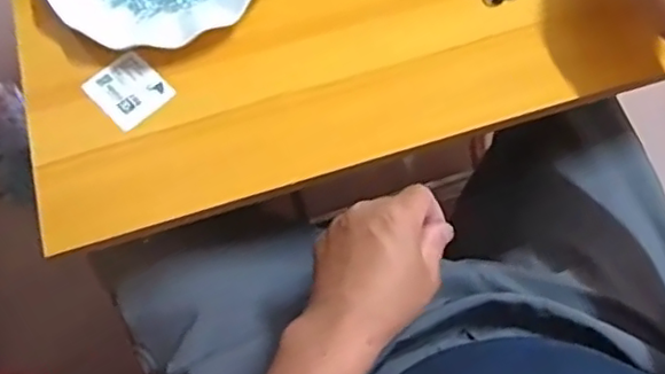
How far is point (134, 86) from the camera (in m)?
0.535
